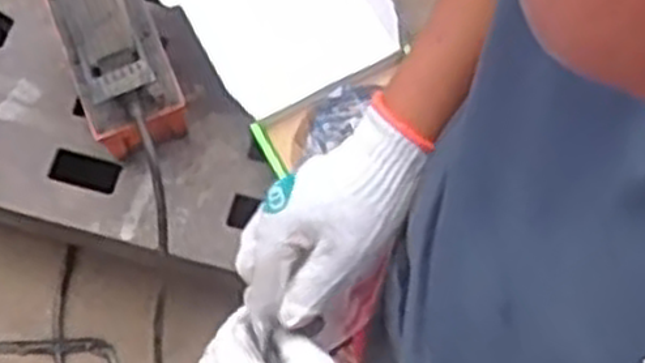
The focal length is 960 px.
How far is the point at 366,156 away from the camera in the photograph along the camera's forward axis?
599mm

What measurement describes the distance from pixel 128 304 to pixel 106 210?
0.203 m

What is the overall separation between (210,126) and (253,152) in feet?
0.271

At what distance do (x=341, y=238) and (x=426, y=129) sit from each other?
8.3 centimetres

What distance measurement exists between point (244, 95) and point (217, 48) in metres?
0.089

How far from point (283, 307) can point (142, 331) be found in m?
0.963

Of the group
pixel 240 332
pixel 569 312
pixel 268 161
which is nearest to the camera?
pixel 569 312

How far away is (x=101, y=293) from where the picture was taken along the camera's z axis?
59.88 inches

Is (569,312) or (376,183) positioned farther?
(376,183)

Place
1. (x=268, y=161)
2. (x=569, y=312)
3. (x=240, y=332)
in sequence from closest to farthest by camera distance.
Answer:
(x=569, y=312) → (x=240, y=332) → (x=268, y=161)

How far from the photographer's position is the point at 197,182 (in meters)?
1.390

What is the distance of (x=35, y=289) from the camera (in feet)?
4.981

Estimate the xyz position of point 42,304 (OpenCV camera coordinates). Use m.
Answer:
(-0.448, 0.197, 1.508)

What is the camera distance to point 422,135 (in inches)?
22.81

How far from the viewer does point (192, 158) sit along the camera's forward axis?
1411 mm

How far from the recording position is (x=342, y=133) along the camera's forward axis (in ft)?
4.566

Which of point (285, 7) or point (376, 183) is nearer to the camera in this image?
point (376, 183)

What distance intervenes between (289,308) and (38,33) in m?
1.053

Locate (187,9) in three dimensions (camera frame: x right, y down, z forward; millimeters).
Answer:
(-202, -256, 1432)

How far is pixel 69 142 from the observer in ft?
4.700

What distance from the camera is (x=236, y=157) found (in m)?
1.404

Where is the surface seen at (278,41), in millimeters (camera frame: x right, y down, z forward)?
(-65, -205, 1409)
